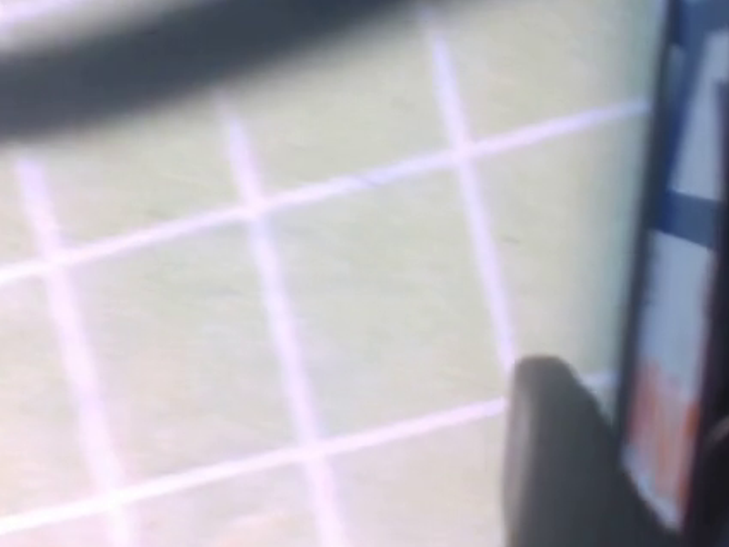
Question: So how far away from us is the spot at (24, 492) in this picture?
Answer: 20.4 cm

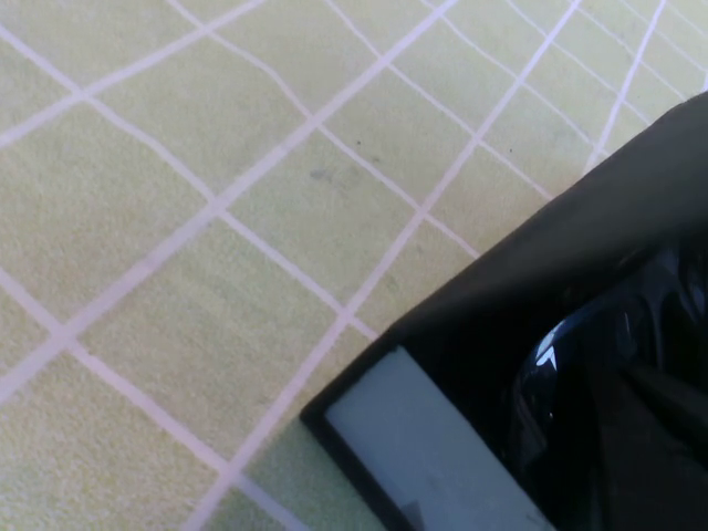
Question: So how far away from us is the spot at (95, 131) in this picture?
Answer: 14.9 cm

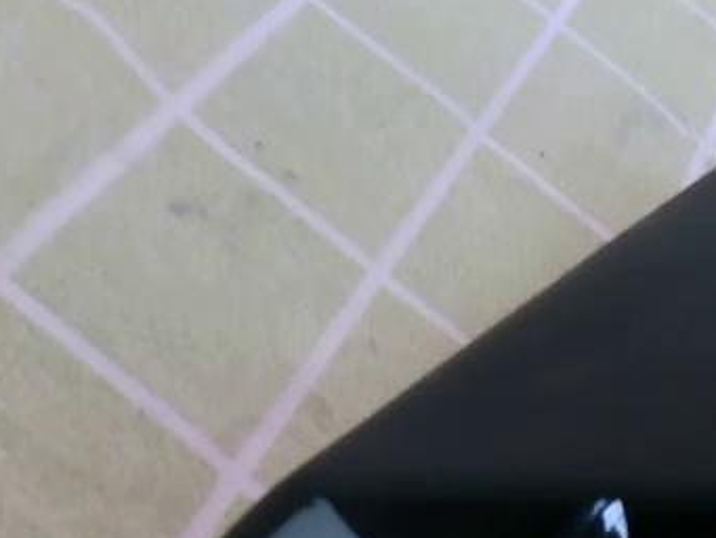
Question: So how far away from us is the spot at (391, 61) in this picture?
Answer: 22.4 cm

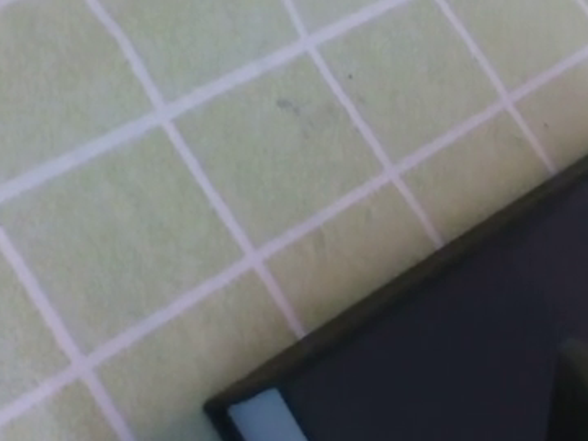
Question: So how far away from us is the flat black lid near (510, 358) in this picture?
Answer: 20.4 cm

